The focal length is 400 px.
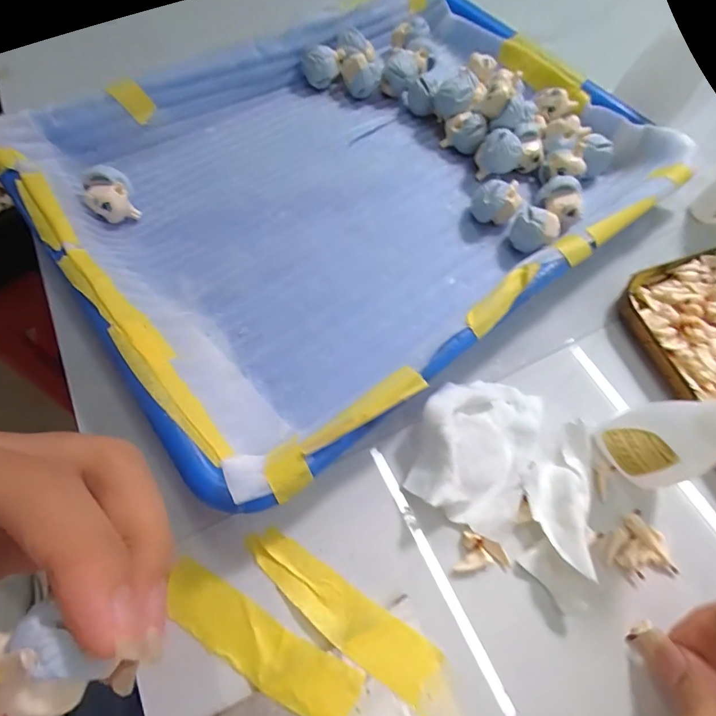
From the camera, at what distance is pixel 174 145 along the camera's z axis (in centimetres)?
24.9

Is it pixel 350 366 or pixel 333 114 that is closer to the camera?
pixel 350 366

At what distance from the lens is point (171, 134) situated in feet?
0.818

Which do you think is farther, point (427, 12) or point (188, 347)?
point (427, 12)

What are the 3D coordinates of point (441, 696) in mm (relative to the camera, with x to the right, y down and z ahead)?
(30, 122, 148)

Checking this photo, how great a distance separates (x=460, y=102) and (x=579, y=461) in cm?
21.9

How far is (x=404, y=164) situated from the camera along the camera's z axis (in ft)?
0.831

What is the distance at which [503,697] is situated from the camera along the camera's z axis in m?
0.152

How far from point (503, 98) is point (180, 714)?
0.330m

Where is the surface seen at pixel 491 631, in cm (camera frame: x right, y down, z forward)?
(5.2, 10.8, 16.1)

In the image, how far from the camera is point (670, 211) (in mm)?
259

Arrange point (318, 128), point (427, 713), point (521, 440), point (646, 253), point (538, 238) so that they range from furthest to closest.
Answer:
point (318, 128), point (646, 253), point (538, 238), point (521, 440), point (427, 713)

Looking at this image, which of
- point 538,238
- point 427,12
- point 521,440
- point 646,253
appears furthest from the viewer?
point 427,12

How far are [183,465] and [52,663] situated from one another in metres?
0.073

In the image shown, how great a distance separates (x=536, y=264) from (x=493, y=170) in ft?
0.279

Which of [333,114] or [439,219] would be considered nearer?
[439,219]

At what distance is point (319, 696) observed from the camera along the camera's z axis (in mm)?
146

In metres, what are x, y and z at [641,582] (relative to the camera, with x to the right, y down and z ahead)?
(0.118, 0.093, 0.169)

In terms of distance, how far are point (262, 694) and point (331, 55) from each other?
34.9 centimetres

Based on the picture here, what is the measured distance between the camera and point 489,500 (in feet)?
0.576

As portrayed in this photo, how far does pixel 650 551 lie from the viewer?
0.566 feet

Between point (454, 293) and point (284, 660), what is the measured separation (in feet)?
0.600

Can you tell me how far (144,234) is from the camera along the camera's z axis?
0.226 m
